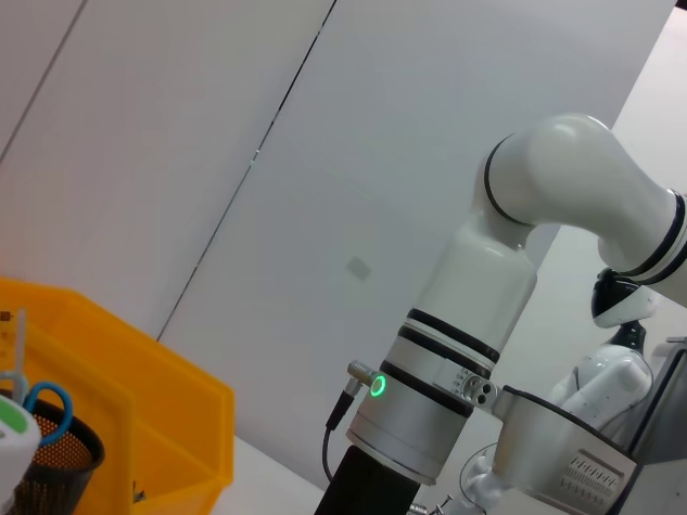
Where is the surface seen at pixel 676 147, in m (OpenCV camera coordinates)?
(1.305, -0.430, 2.632)

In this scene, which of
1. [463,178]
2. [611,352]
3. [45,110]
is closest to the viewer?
[45,110]

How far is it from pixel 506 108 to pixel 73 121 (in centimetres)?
52.9

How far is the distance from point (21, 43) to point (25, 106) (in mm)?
50

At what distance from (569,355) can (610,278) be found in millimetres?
559

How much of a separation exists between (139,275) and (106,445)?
0.40 metres

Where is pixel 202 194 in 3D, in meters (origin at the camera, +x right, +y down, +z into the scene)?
(-0.175, -0.078, 0.822)

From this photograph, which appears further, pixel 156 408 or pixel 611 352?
pixel 611 352

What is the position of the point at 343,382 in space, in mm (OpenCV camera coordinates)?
(0, 161, 851)

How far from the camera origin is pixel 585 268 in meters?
2.52

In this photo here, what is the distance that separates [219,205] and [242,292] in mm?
120

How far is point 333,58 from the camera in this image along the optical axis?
2.953 ft

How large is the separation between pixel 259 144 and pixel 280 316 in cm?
23.6

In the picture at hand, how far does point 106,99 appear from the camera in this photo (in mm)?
588

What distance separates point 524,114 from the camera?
84.9 cm

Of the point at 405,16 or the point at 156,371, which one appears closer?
the point at 156,371

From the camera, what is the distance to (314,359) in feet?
2.82

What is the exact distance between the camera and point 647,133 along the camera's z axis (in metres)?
2.64

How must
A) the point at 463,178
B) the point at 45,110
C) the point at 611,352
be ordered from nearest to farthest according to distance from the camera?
the point at 45,110 → the point at 463,178 → the point at 611,352

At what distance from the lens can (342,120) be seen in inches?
34.98

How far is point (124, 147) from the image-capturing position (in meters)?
0.64

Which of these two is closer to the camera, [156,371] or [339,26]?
[156,371]

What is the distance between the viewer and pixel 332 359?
856 mm
